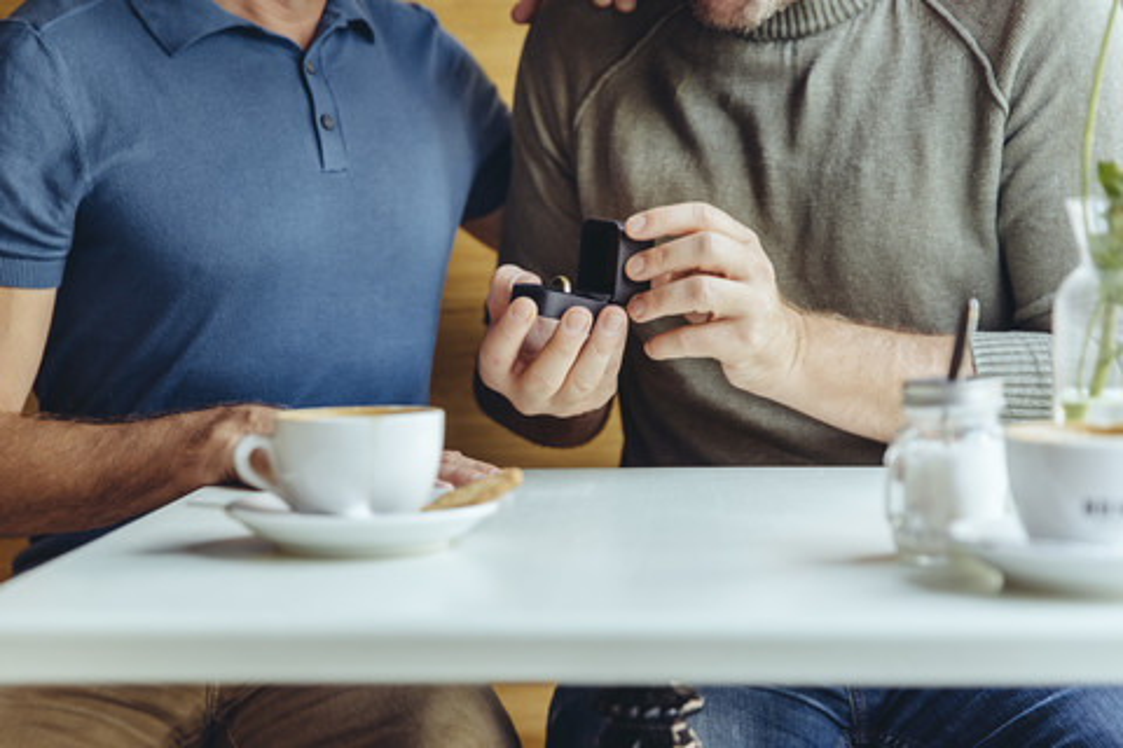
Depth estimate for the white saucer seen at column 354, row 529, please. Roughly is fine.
The camera is 101 centimetres from the white saucer seen at column 354, row 529.
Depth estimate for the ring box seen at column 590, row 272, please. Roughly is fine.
The camera is 135 centimetres from the ring box seen at column 590, row 272.
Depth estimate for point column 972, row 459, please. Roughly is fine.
The camera is 101 centimetres from point column 972, row 459.
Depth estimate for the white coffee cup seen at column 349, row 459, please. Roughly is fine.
The camera is 103 centimetres from the white coffee cup seen at column 349, row 459.
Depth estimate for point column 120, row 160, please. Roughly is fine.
The camera is 156 centimetres from point column 120, row 160.
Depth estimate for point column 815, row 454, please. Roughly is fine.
The camera is 161 centimetres from point column 815, row 454.
